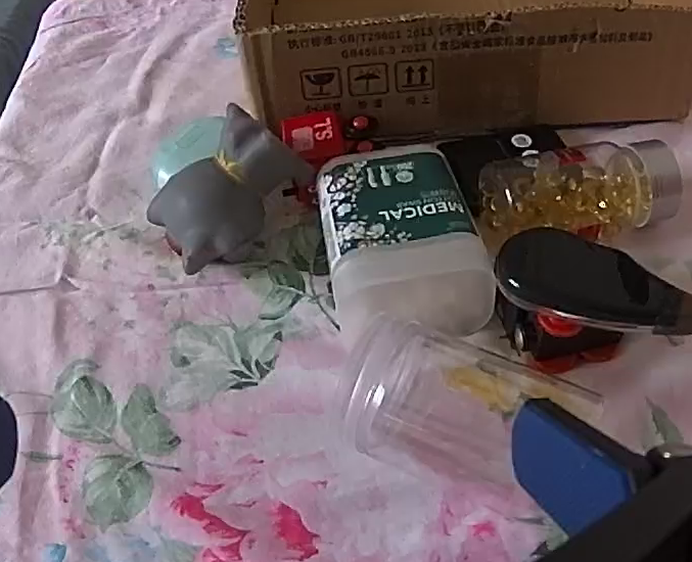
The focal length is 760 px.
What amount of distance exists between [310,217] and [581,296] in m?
0.15

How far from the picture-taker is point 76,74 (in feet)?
1.56

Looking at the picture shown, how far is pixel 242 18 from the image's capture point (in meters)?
0.36

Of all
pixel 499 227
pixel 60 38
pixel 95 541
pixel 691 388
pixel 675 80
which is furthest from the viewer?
pixel 60 38

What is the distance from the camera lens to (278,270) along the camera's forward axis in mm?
353

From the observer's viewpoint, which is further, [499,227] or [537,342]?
[499,227]

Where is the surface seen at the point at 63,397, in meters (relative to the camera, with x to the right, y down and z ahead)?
(-0.121, 0.052, 0.312)

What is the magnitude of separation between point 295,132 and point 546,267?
15.4 centimetres

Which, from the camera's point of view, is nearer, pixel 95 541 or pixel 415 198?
pixel 95 541

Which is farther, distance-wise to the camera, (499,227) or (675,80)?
(675,80)

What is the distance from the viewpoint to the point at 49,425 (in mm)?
304

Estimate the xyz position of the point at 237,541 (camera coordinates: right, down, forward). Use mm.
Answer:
(-38, 96, 267)

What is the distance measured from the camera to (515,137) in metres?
0.40

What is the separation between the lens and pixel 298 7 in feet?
1.59

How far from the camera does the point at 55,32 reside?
513 millimetres

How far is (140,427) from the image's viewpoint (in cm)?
30.2

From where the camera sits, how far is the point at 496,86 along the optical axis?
38.5cm

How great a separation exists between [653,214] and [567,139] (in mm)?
85

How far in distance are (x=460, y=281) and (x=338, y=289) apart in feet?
0.16

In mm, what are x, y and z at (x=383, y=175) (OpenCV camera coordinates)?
(17, -46, 332)

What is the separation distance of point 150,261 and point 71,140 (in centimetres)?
12.6

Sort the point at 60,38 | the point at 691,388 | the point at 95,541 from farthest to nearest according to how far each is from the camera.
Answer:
the point at 60,38, the point at 691,388, the point at 95,541

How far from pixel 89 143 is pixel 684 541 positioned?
1.341 ft
